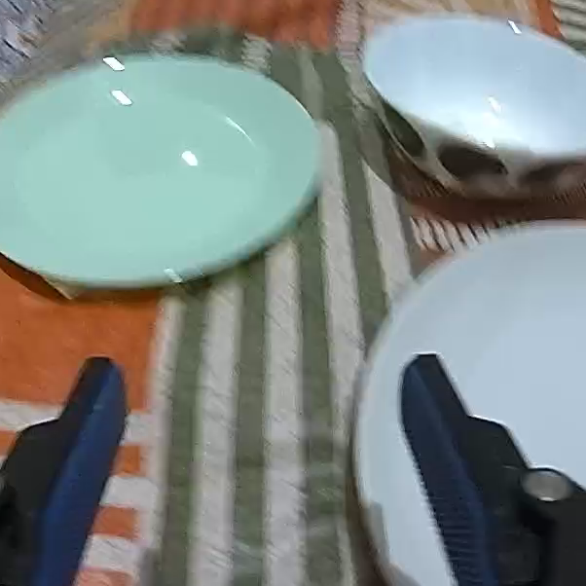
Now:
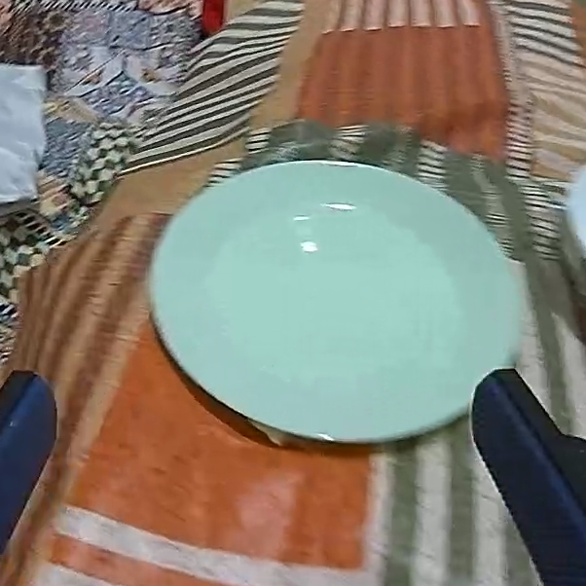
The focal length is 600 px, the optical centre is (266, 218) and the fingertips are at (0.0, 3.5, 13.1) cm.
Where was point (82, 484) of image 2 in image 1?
out of view
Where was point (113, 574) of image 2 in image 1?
out of view
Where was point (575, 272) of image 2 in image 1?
[384, 124]
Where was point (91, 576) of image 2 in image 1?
out of view
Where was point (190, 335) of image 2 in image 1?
out of view
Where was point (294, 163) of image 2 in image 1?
[110, 63]
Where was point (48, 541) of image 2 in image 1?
out of view
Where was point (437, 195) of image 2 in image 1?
[246, 73]
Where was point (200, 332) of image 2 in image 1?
[5, 210]
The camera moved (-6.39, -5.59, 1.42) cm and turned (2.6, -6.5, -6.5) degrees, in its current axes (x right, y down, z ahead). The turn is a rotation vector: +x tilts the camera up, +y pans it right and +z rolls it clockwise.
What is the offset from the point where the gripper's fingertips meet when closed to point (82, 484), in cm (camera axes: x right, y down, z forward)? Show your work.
Match in image 1: out of view, so can't triangulate
Depth ~ 21.0 cm
Right of the camera ~ -7.2 cm
Down from the camera ~ 10.4 cm
Offset = (right, down, depth) - fingertips = (-7.2, 10.4, 21.0) - (0.0, 3.5, 13.1) = (-7.2, 6.9, 7.9) cm
Would the fingertips close on that exact spot? no
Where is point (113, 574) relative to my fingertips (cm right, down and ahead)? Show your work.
Match in image 1: out of view, so can't triangulate
Depth ~ 18.5 cm
Right of the camera ~ -5.6 cm
Down from the camera ~ 13.0 cm
Offset = (right, down, depth) - fingertips = (-5.6, 13.0, 18.5) - (0.0, 3.5, 13.1) = (-5.6, 9.5, 5.4) cm
Would the fingertips close on that exact spot? no
